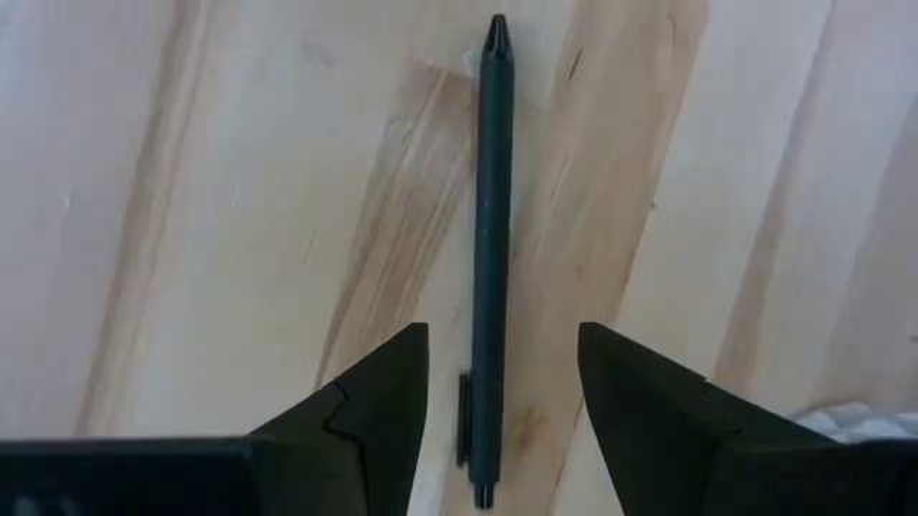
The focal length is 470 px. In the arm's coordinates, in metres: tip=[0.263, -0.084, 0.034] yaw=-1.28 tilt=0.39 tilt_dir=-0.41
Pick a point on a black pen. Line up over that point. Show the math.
Black pen: at (479, 384)
Going straight down, the gripper lands at: (472, 322)
Error right in the picture ≈ 0.002 m
Error up in the picture ≈ -0.019 m
Picture right, in the arm's axes = (cos(yaw), sin(yaw)) = (cos(-1.28), sin(-1.28)) = (0.287, -0.958)
Picture up, in the arm's axes = (-sin(yaw), cos(yaw)) = (0.958, 0.287)
Move = error right · picture right + error up · picture up = 0.002 · (0.287, -0.958) + (-0.019) · (0.958, 0.287) = (-0.018, -0.007) m
New position = tip + move = (0.263, -0.084) + (-0.018, -0.007) = (0.245, -0.091) m
Length of the move = √((-0.018)² + (-0.007)²) = 0.019 m
Lined up before the move (within 0.02 m)? 0.019 < 0.02, so yes
